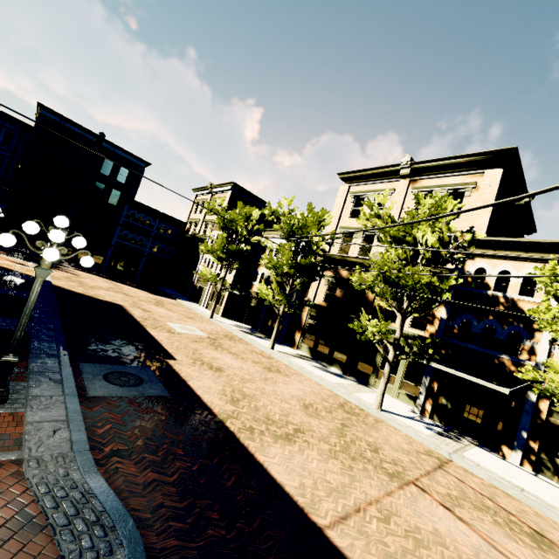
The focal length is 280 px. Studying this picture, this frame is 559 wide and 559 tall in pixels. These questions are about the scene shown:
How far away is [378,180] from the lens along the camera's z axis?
2122cm

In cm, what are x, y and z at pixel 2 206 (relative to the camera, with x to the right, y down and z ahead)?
(-3119, -820, 3144)

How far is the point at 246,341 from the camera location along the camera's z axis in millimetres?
20000

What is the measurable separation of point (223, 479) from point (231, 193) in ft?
105

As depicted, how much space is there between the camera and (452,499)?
7.43 metres

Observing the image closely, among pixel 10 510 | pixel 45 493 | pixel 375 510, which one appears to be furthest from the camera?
pixel 375 510

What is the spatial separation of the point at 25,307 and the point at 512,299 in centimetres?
1765

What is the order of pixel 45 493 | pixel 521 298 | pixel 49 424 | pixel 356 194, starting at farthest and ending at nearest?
pixel 356 194, pixel 521 298, pixel 49 424, pixel 45 493

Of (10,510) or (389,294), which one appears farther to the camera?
(389,294)

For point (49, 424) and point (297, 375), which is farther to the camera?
point (297, 375)

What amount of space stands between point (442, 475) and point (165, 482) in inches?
329

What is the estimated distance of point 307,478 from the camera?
6262 millimetres

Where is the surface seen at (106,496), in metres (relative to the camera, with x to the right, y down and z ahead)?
(-2.52, 3.16, 4.07)

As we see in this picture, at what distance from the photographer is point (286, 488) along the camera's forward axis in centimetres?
568

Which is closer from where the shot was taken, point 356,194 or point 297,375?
point 297,375

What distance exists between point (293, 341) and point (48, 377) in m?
17.3

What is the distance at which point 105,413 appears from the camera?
621cm

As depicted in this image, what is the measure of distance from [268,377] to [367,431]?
15.4ft

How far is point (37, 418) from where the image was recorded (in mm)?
5156

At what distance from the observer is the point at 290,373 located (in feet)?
49.1

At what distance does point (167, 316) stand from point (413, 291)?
616 inches

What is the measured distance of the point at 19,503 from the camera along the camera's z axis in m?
3.59

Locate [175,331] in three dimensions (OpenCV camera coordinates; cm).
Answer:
(-593, 297, 1600)
